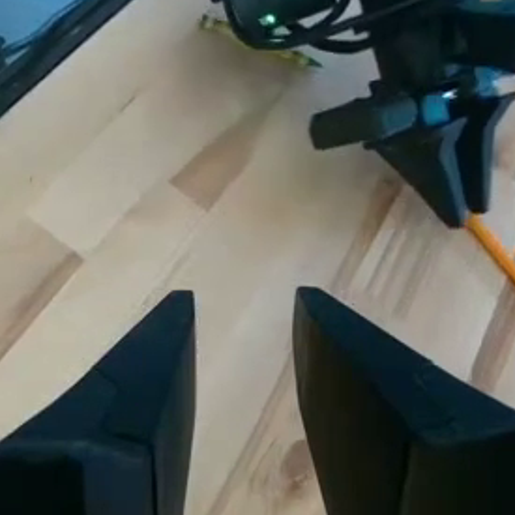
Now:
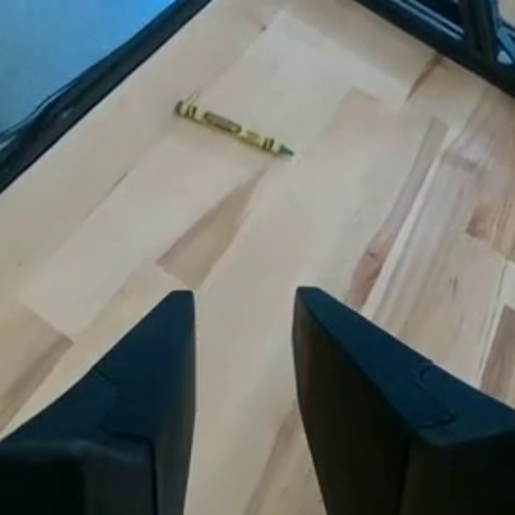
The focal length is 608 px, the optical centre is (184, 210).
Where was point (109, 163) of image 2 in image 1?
[122, 81]
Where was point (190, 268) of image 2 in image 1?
[204, 188]
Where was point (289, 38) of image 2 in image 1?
out of view
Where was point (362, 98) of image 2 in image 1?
hidden
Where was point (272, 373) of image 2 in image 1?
[285, 296]
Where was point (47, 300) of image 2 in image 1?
[58, 218]
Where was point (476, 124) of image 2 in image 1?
hidden
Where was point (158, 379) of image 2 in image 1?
on the gripper
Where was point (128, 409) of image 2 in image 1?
on the gripper
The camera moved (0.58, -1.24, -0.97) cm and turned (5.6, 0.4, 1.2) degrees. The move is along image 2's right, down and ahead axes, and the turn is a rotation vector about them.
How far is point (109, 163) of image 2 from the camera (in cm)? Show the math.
Match in image 1: (122, 81)
Lens distortion: small
Without the rotation = (122, 81) rotated by (-5.6, -0.4, -1.2) degrees = (117, 143)
Parallax in y = 143 - 163 = -20 px
Pixels from centre = 143 - 210 = -67 px
Depth = (focal length * move down - pixels from centre * move ahead) / parallax = (608 * (-1.24) - (-67) * (-0.97)) / (-20) = (-753.92 - 64.99) / (-20) = -818.91 / (-20) = 40.9 cm
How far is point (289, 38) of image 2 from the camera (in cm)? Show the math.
Match in image 1: out of view, so can't triangulate
Estimated depth ~ 52.4 cm
